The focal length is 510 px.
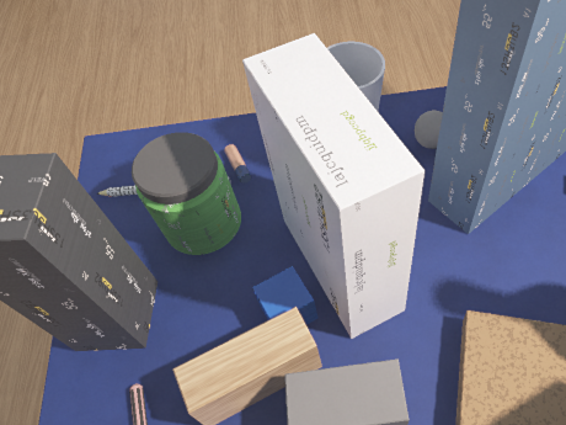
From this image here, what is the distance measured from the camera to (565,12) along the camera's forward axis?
324 millimetres

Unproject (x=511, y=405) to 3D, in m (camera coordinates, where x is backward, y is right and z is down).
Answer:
(-0.388, 0.184, 0.156)

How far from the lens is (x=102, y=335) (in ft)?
1.539

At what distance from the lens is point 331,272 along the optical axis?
0.413m

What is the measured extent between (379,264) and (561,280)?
223mm

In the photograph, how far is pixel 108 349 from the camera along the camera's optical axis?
0.498 m

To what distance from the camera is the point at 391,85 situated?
5.409ft

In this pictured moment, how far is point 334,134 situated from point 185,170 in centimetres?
18.8

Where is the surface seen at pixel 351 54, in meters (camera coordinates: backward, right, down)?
(-0.552, 0.075, -0.169)

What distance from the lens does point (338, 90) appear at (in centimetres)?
34.8

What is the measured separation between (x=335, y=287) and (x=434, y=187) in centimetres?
16.6

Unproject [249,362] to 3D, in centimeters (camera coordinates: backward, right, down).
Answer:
(-41.2, -2.6, 12.0)

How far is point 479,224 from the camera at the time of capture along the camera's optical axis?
0.514 metres

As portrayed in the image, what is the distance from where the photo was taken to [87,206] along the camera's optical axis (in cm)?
41.0

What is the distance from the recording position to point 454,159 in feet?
1.495
